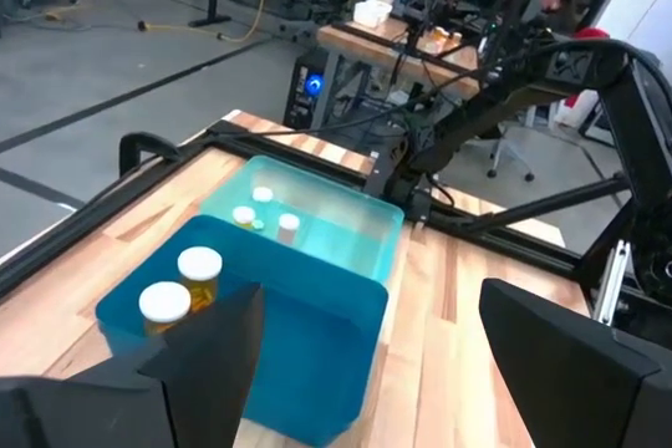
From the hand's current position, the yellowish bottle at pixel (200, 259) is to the left.
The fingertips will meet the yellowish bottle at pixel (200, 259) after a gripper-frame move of 0.156 m left, 0.126 m down and 0.304 m forward.
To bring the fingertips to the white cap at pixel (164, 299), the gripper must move 0.173 m left, 0.140 m down and 0.241 m forward.
